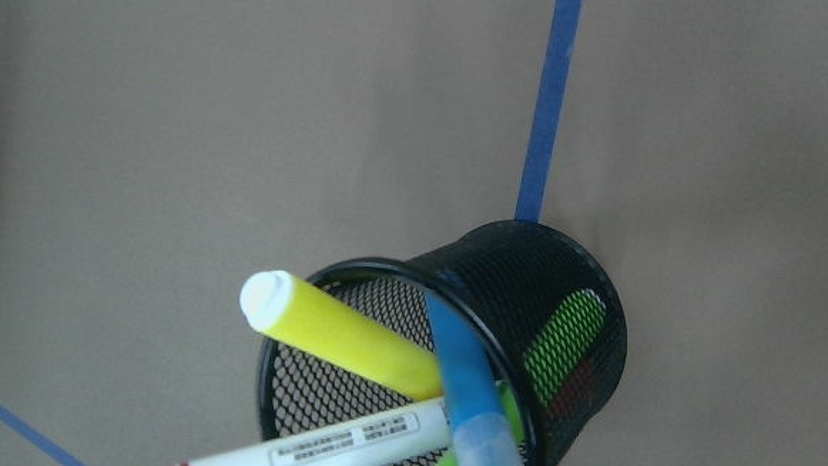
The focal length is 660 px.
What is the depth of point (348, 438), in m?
0.186
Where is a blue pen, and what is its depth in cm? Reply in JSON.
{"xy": [486, 448], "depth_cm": 15.8}
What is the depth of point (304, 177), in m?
0.305
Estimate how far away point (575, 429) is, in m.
0.195
